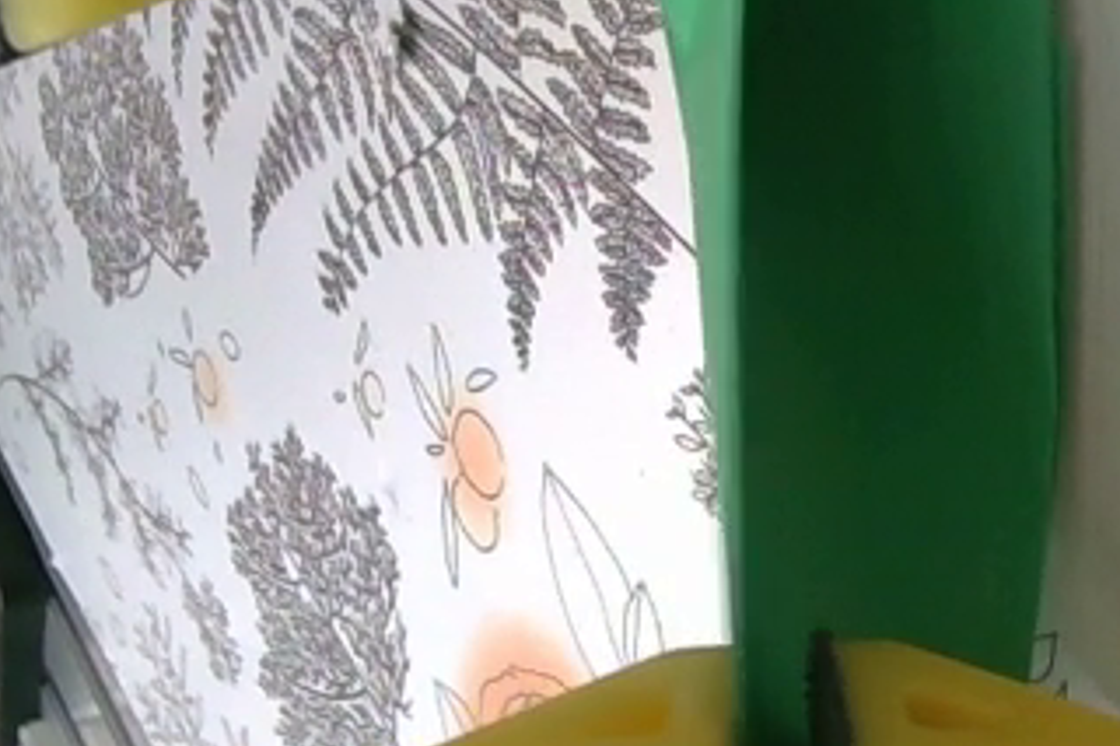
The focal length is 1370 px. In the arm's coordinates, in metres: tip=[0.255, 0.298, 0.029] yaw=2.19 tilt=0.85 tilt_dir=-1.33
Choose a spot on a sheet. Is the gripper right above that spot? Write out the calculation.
Sheet: pixel (901, 43)
Going straight down, the gripper lands at: (880, 652)
Error right in the image ≈ 0.001 m
Error up in the image ≈ 0.045 m
Image right, in the arm's axes = (cos(yaw), sin(yaw)) = (cos(2.19), sin(2.19)) = (-0.580, 0.814)
Image up, in the arm's axes = (-sin(yaw), cos(yaw)) = (-0.814, -0.580)
Move = error right × image right + error up × image up = 0.001 × (-0.580, 0.814) + 0.045 × (-0.814, -0.580) = (-0.037, -0.025) m
Goal = tip + move = (0.255, 0.298) + (-0.037, -0.025) = (0.218, 0.273) m
Distance to move = √((-0.037)² + (-0.025)²) = 0.045 m
Lined up (within 0.02 m)? 0.045 ≥ 0.02, so no
